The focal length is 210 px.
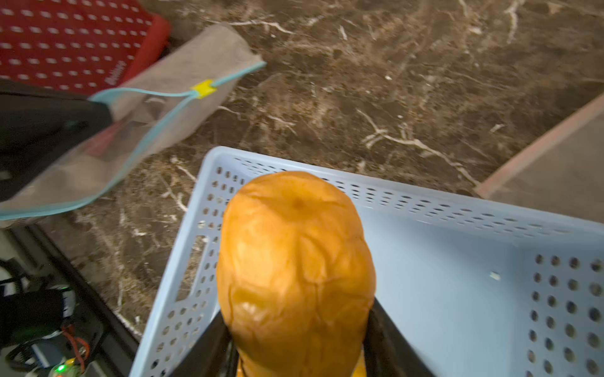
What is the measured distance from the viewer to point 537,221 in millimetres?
146

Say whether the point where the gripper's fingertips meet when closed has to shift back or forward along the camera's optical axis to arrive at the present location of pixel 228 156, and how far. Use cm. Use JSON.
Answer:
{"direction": "forward", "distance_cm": 13.8}

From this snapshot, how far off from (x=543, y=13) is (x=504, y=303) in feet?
1.045

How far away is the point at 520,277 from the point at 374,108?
224 mm

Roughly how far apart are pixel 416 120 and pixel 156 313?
348mm

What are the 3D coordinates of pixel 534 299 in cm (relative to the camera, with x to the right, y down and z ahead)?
(20.4, 9.1, 18.4)

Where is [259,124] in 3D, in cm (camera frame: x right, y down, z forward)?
(-6.4, -9.0, 32.4)

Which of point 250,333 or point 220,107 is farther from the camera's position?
point 220,107

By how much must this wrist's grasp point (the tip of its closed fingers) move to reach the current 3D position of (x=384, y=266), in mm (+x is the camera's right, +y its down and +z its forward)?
(92, 31, 138)

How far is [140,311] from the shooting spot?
30.8 centimetres

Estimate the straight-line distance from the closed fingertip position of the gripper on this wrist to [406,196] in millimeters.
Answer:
132

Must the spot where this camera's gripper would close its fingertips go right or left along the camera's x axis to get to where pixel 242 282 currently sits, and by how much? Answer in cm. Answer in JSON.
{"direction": "left", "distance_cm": 1.9}

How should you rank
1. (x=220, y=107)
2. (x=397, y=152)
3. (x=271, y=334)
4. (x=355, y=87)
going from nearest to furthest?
1. (x=271, y=334)
2. (x=397, y=152)
3. (x=355, y=87)
4. (x=220, y=107)

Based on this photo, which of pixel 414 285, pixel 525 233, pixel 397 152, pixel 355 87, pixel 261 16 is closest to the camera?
pixel 525 233

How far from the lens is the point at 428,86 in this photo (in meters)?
0.268

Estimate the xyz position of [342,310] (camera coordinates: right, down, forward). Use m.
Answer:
(0.013, 0.037, 0.068)

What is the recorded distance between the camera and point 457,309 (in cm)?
20.8

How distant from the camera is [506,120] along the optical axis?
0.237 metres

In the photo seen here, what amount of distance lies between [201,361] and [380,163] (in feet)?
0.821

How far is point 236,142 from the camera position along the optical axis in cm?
32.8

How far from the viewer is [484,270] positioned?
209mm

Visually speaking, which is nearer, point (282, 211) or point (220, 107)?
point (282, 211)

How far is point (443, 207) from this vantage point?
0.569 ft

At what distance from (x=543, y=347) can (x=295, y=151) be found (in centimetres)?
29.0

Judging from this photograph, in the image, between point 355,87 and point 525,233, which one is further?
point 355,87

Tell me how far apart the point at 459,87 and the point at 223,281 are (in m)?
0.323

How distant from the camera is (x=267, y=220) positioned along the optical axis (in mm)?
68
